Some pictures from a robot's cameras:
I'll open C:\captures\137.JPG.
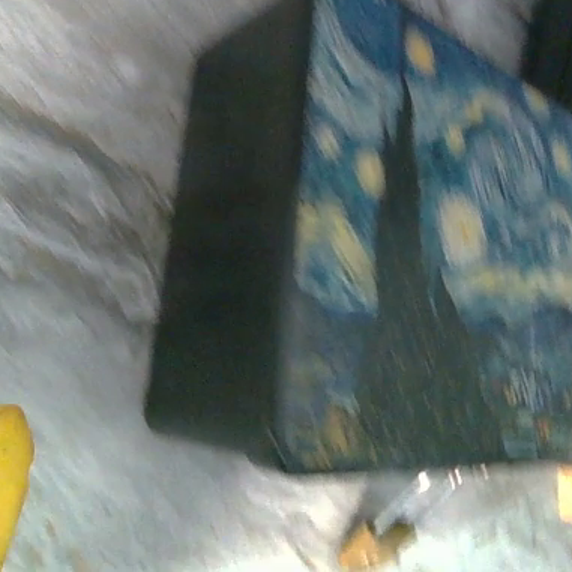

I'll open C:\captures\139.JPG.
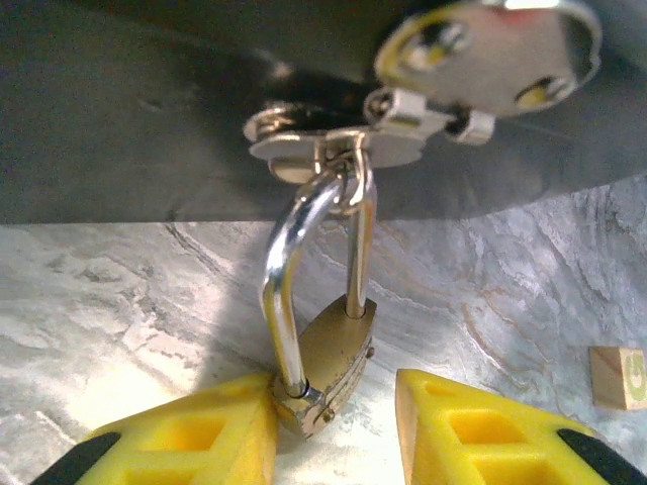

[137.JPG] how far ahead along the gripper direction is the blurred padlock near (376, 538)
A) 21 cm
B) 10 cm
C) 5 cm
B
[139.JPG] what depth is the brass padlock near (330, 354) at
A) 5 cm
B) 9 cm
B
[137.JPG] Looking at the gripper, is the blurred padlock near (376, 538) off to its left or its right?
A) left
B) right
B
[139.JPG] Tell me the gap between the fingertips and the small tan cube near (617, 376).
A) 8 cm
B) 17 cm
B
